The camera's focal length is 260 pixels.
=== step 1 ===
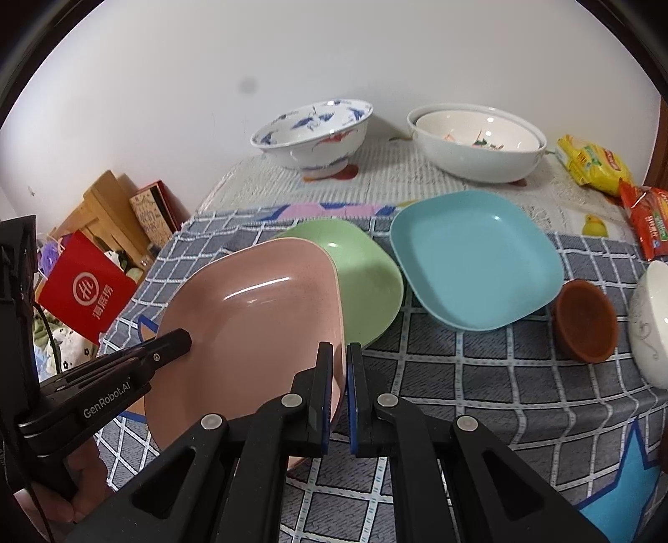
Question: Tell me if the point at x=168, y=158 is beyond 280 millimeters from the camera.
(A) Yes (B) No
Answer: A

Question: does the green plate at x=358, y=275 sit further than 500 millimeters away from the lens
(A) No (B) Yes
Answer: A

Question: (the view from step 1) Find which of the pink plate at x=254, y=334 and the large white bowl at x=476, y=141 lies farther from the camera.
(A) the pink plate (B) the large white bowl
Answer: B

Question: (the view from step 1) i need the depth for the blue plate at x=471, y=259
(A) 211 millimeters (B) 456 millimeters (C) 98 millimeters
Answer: A

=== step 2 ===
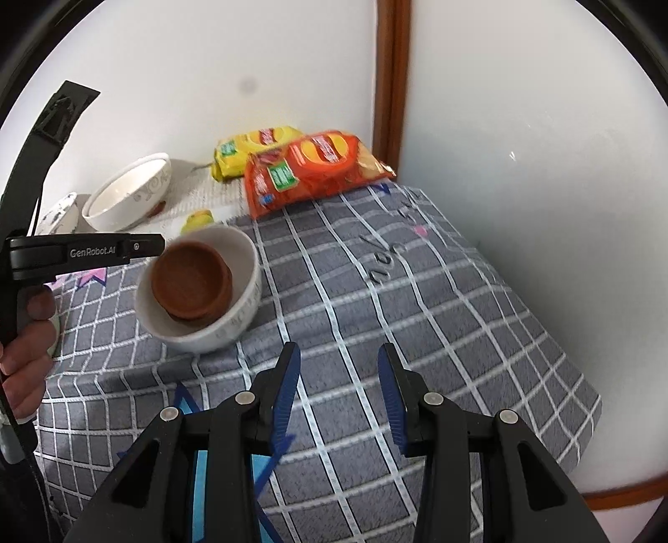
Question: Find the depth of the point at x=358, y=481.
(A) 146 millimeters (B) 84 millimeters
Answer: A

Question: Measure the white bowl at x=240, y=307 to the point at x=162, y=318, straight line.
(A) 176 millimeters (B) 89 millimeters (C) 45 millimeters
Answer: B

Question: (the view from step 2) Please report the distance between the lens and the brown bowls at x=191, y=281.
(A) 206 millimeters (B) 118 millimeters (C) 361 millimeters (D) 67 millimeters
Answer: A

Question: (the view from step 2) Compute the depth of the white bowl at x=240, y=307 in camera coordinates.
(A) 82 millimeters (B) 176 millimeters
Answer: B

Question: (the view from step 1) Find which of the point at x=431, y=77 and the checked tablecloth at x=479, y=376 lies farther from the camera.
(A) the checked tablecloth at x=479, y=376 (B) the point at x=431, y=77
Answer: B

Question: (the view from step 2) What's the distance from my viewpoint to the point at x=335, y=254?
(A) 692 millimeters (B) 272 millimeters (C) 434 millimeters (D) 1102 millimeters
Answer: B

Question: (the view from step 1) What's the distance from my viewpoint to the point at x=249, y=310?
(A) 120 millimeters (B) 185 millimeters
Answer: B

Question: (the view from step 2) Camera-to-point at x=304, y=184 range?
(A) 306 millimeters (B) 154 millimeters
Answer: A

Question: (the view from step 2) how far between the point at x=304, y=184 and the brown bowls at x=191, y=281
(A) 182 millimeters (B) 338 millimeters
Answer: A

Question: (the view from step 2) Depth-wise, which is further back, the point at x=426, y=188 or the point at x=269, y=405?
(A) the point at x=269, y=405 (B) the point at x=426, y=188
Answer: B

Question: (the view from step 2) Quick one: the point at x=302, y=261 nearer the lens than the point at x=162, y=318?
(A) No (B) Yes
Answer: A

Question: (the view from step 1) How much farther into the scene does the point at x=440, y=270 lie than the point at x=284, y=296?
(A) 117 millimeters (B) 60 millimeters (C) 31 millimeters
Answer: C

